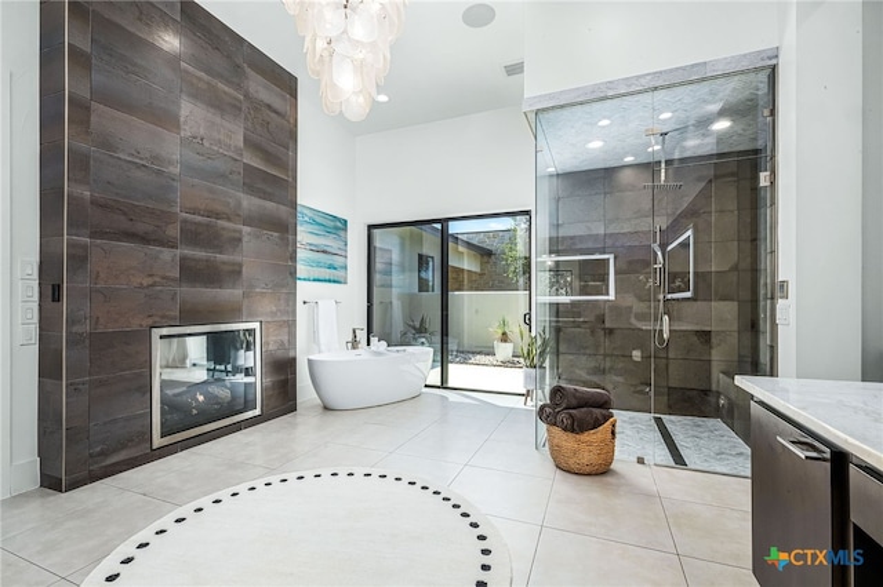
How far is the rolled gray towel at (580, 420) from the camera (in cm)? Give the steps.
Endpoints: (554, 423), (613, 416)
Real size ≈ 36.1 cm
Size in pixels = √((613 - 554)² + (423 - 416)²) = 59 px
Focal length ≈ 410 px
Depth = focal length × real size / size in pixels = 410 × 36.1 / 59 = 250.9 cm
